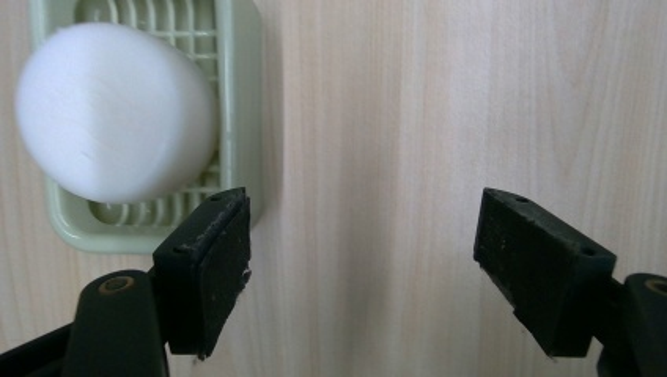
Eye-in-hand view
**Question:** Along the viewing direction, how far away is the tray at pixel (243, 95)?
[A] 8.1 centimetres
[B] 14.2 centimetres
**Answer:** B

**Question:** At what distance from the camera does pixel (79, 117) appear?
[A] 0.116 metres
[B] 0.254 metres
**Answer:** A

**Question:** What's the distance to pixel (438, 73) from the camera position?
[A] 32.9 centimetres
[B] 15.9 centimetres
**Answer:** B

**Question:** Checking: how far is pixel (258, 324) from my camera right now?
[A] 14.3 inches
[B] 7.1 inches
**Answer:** B

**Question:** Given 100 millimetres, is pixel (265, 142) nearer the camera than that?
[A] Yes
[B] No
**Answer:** B

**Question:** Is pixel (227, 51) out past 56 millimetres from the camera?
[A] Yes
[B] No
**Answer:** A

